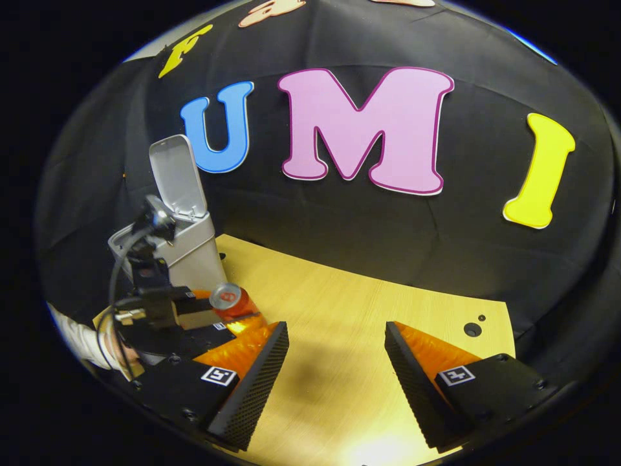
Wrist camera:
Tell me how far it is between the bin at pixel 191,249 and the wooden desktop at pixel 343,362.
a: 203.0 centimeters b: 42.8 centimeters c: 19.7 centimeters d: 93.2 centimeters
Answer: b: 42.8 centimeters
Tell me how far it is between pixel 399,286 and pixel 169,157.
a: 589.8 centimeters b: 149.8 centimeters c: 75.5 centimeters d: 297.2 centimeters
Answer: c: 75.5 centimeters
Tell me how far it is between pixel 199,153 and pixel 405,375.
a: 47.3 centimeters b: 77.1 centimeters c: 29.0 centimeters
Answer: b: 77.1 centimeters
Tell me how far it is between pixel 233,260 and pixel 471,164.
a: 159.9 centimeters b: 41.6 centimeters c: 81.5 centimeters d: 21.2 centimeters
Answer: c: 81.5 centimeters
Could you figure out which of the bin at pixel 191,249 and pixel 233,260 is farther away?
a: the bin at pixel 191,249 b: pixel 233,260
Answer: b: pixel 233,260
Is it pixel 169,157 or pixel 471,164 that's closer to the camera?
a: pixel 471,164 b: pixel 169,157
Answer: a: pixel 471,164
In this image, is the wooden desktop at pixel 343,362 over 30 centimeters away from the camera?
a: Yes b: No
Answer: a: Yes
